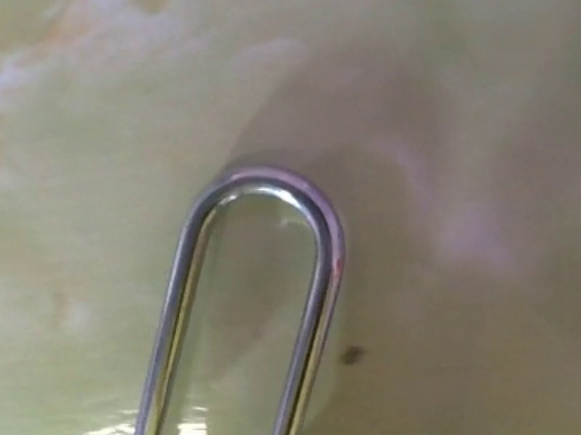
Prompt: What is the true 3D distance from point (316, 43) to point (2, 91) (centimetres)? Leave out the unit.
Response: 4.8

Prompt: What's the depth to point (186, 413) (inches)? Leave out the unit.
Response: 4.0

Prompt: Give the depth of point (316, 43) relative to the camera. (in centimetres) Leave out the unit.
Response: 8.7

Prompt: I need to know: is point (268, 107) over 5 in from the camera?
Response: no

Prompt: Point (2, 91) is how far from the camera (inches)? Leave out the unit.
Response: 3.9

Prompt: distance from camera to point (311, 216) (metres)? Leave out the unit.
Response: 0.090

